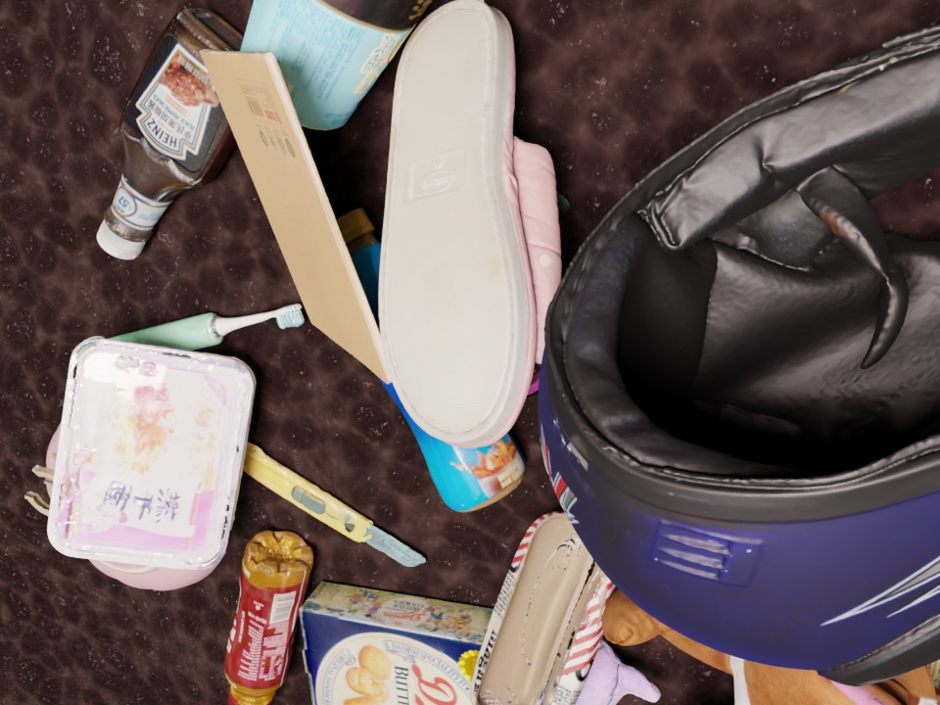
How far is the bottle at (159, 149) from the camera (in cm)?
65.4
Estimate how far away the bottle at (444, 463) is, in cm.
62.1
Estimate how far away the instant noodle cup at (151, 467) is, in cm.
70.7
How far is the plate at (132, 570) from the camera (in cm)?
79.3
